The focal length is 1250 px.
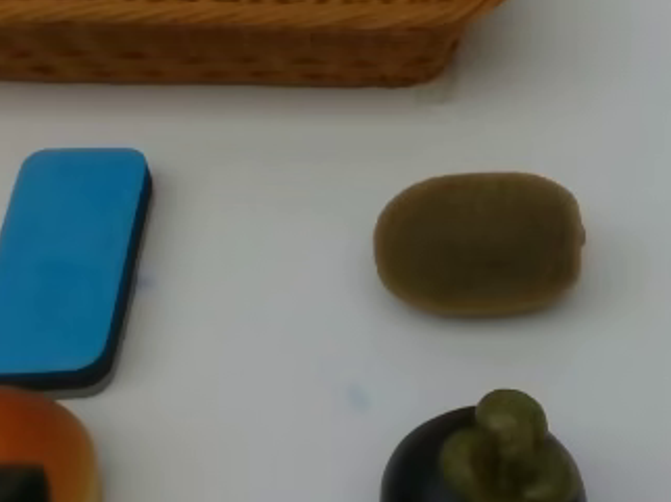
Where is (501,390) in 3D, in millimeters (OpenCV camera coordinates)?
(52, 44, 392)

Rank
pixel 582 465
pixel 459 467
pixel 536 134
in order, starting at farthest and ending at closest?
pixel 536 134
pixel 582 465
pixel 459 467

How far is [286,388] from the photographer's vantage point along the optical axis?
46.2 centimetres

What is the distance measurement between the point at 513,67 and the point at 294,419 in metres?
0.206

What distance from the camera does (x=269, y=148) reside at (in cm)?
54.3

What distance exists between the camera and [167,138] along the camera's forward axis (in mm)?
551

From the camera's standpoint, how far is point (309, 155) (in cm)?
53.8

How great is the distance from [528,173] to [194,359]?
0.158m

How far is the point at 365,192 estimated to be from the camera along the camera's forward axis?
20.54 inches

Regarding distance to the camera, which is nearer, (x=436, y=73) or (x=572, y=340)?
(x=572, y=340)

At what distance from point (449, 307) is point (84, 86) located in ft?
0.707

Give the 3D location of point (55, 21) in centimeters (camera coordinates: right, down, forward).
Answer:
(-11.0, -9.1, 50.5)

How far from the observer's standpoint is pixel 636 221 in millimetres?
500

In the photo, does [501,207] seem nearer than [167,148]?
Yes

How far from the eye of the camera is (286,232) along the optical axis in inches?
20.11

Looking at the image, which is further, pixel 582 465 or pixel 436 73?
pixel 436 73

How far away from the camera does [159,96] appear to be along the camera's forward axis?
56.8cm

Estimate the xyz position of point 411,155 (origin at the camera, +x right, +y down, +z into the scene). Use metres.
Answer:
(0.032, -0.041, 0.534)

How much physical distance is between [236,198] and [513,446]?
195mm

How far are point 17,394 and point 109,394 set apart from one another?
0.160ft

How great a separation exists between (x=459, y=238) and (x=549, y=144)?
0.101 m

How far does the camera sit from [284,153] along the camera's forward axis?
540mm

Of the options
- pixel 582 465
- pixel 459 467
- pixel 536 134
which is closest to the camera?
pixel 459 467
